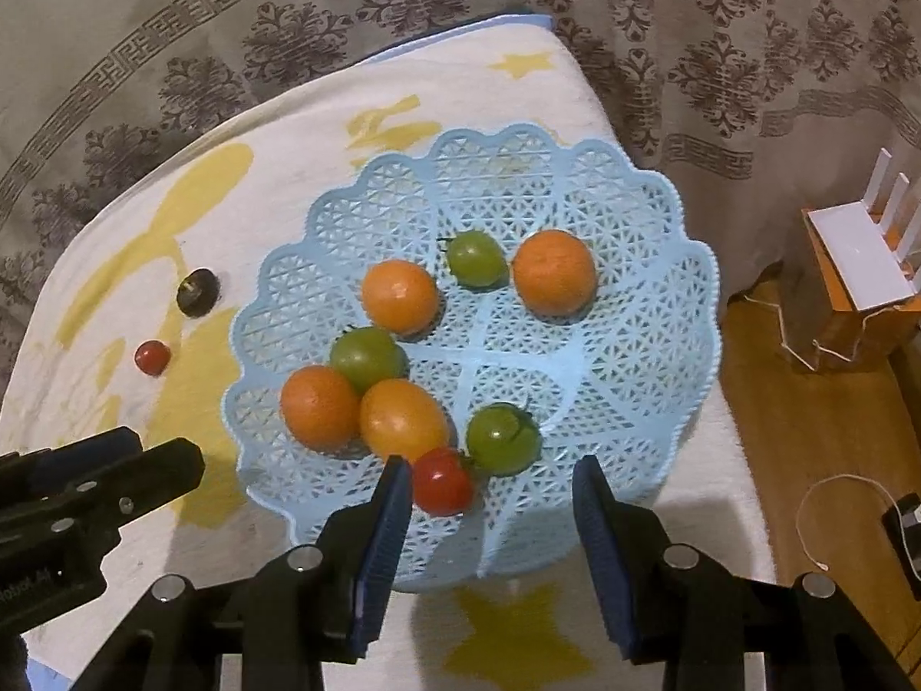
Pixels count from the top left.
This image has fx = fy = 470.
Measure the width of the green tomato at [503, 438] from the image.
1) 1.5 centimeters
2) 2.8 centimeters
=> 2
For my depth test, please say which of the light blue lattice basket and the dark fruit at [196, 296] is the farther object.
1) the dark fruit
2) the light blue lattice basket
=> 1
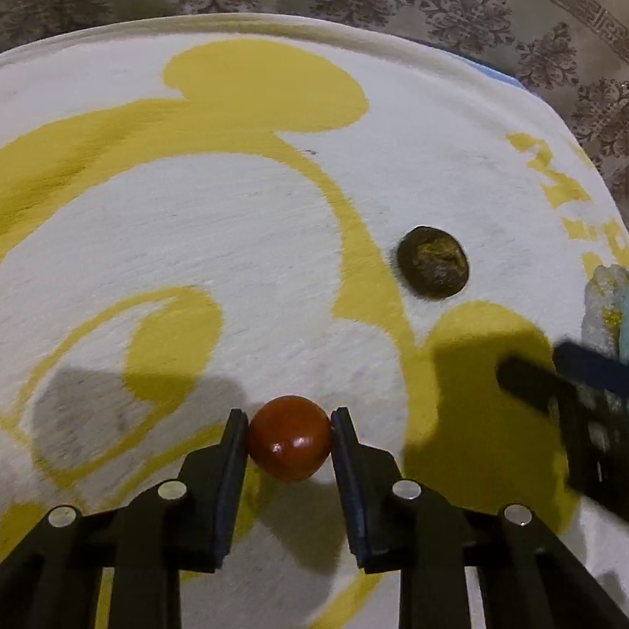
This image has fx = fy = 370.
Measure the width of the small red tomato from the image.
1) 3.7 centimeters
2) 2.5 centimeters
3) 5.5 centimeters
4) 8.1 centimeters
=> 2
For my depth test, please say which of the dark brown fruit at [431, 259] and the small red tomato is the farther object.
1) the small red tomato
2) the dark brown fruit
=> 2
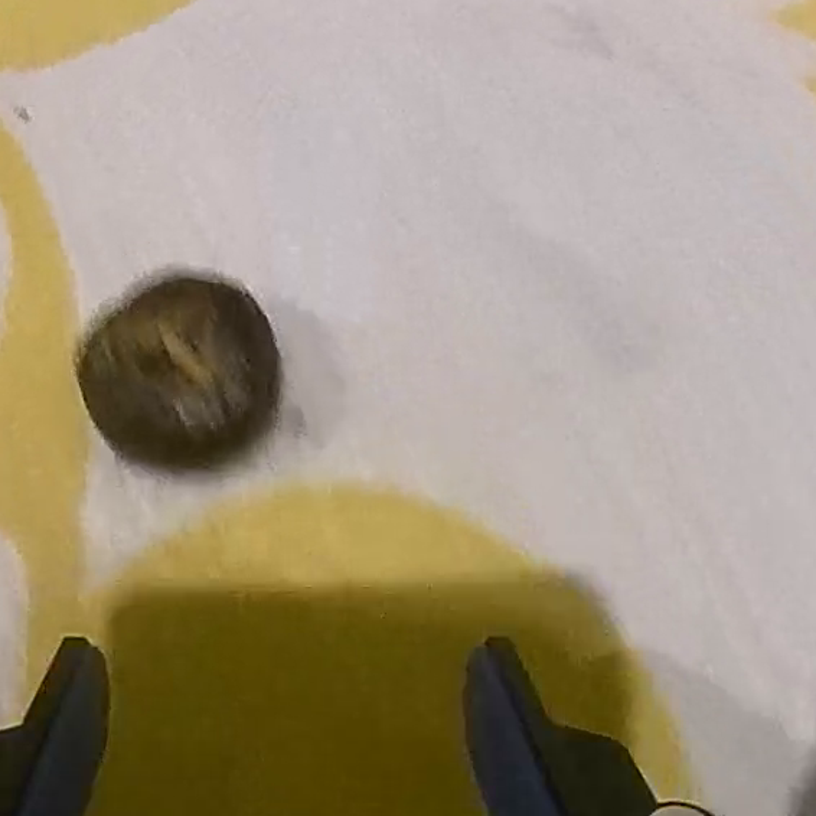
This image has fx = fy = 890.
Measure the width of the dark brown round fruit at [180, 375] from the image.
1) 7.0 centimeters
2) 3.7 centimeters
=> 2
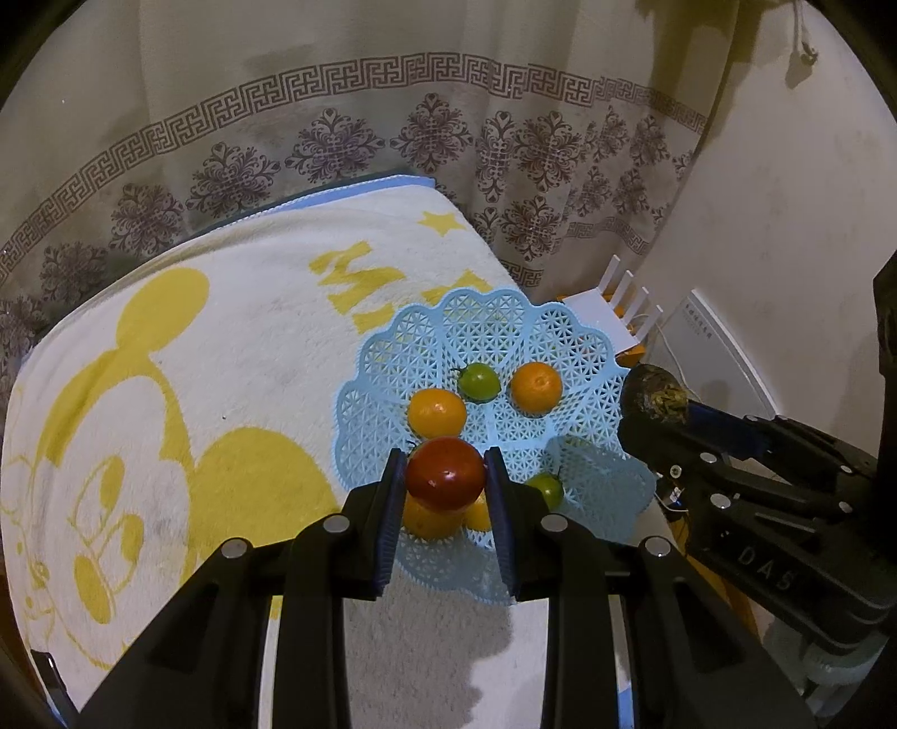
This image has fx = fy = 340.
Measure the width of the large red tomato from the image.
1) 5.7 centimeters
2) 2.6 centimeters
3) 1.2 centimeters
4) 12.2 centimeters
=> 2
